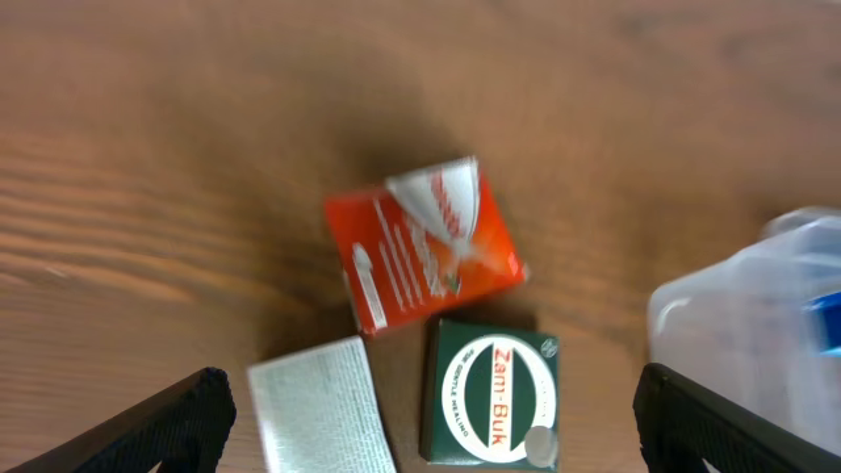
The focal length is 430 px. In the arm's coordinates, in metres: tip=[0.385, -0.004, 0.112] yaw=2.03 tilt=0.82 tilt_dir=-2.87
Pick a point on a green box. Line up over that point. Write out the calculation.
Green box: pixel (493, 393)
Spot straight below the gripper: (377, 389)
Offset right in the picture ≈ 0.054 m
Offset up in the picture ≈ -0.002 m
Picture right, in the arm's axes = (cos(yaw), sin(yaw)) = (cos(2.03), sin(2.03)) = (-0.443, 0.896)
Picture up, in the arm's axes = (-sin(yaw), cos(yaw)) = (-0.896, -0.443)
Move = offset right × picture right + offset up × picture up = 0.054 × (-0.443, 0.896) + (-0.002) × (-0.896, -0.443) = (-0.022, 0.049) m
Target = tip + move = (0.385, -0.004) + (-0.022, 0.049) = (0.363, 0.045) m
Distance to move = √((-0.022)² + 0.049²) = 0.054 m
Lined up to begin with (within 0.02 m)? 0.054 ≥ 0.02, so no
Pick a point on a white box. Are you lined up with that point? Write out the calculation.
White box: pixel (322, 407)
Spot straight below the gripper: (377, 389)
Offset right in the picture ≈ -0.023 m
Offset up in the picture ≈ -0.008 m
Picture right, in the arm's axes = (cos(yaw), sin(yaw)) = (cos(2.03), sin(2.03)) = (-0.443, 0.896)
Picture up, in the arm's axes = (-sin(yaw), cos(yaw)) = (-0.896, -0.443)
Move = offset right × picture right + offset up × picture up = -0.023 × (-0.443, 0.896) + (-0.008) × (-0.896, -0.443) = (0.017, -0.017) m
Target = tip + move = (0.385, -0.004) + (0.017, -0.017) = (0.402, -0.021) m
Distance to move = √(0.017² + (-0.017)²) = 0.024 m
Lined up (within 0.02 m)? 0.024 ≥ 0.02, so no
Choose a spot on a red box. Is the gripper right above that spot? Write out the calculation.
Red box: pixel (429, 243)
Spot straight below the gripper: (377, 389)
Offset right in the picture ≈ 0.021 m
Offset up in the picture ≈ 0.067 m
Picture right, in the arm's axes = (cos(yaw), sin(yaw)) = (cos(2.03), sin(2.03)) = (-0.443, 0.896)
Picture up, in the arm's axes = (-sin(yaw), cos(yaw)) = (-0.896, -0.443)
Move = offset right × picture right + offset up × picture up = 0.021 × (-0.443, 0.896) + 0.067 × (-0.896, -0.443) = (-0.069, -0.011) m
Target = tip + move = (0.385, -0.004) + (-0.069, -0.011) = (0.316, -0.015) m
Distance to move = √((-0.069)² + (-0.011)²) = 0.070 m
Lined up (within 0.02 m)? 0.070 ≥ 0.02, so no
